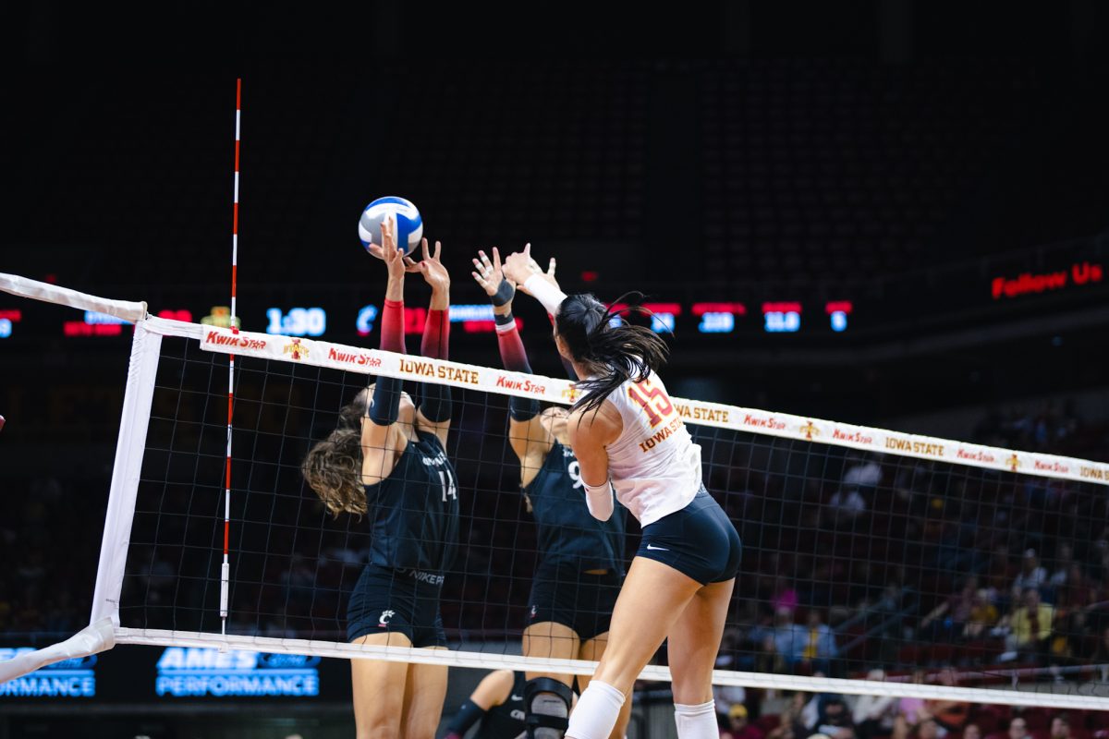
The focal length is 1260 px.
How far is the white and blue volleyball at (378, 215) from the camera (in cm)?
602.7
